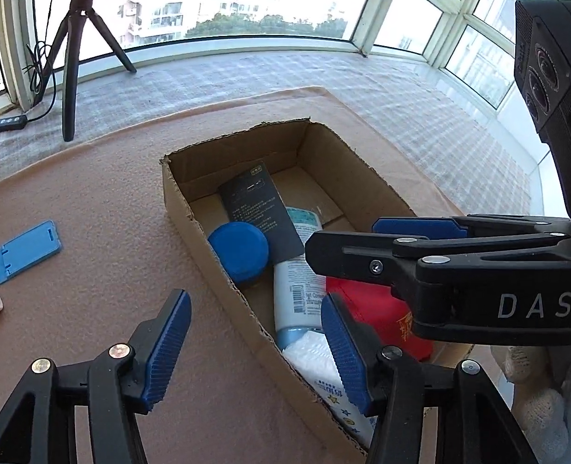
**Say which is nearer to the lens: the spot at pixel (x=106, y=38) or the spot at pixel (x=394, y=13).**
spot at pixel (x=106, y=38)

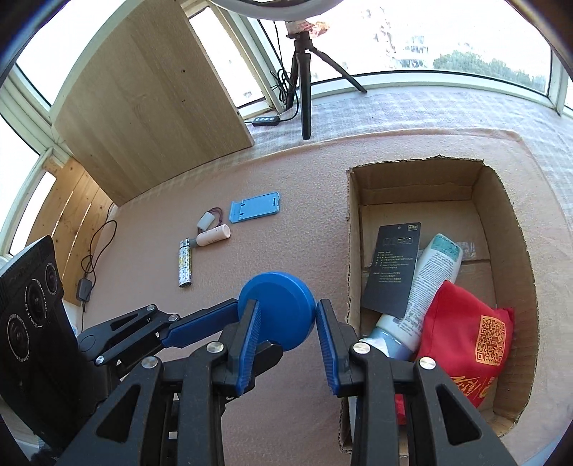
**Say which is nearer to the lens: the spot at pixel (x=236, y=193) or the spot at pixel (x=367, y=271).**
spot at pixel (x=367, y=271)

